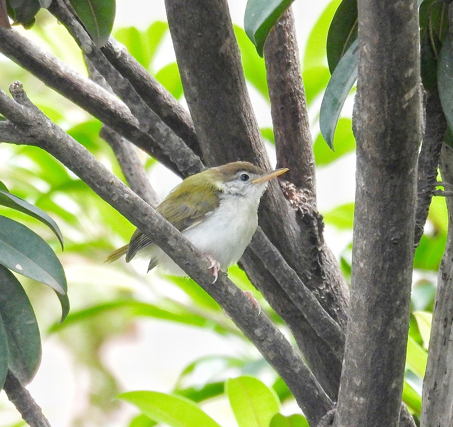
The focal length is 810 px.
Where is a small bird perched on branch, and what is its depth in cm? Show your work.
Location: (208, 216)
Edges: (108, 262), (285, 168)
Span in the image = sqrt((285 - 108)**2 + (262 - 168)**2) = 200 px
Actual span ~ 10.8 cm
Distance from the camera = focal length * actual span / span in the image = 810 * 10.8 / 200 = 43.7 cm
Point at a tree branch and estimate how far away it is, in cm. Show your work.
Location: (290, 106)
Edges: (281, 15), (313, 205)
Span in the image = sqrt((313 - 281)**2 + (205 - 15)**2) = 193 px
Actual span ~ 9.2 cm
Distance from the camera = focal length * actual span / span in the image = 810 * 9.2 / 193 = 38.6 cm
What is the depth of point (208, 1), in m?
0.329
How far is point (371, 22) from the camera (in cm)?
26.1
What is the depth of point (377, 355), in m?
0.296
